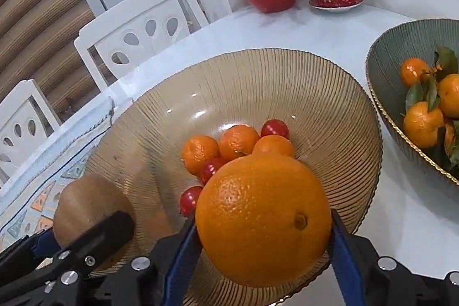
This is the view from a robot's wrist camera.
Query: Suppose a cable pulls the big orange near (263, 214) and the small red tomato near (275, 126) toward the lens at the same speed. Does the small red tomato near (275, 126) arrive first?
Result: no
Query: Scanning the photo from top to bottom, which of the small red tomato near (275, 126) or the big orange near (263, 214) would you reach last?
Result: the big orange
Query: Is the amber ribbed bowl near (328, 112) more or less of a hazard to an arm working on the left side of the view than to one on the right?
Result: less
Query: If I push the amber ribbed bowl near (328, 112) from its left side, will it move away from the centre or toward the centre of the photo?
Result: away from the centre
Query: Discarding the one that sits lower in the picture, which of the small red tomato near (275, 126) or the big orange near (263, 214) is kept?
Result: the small red tomato
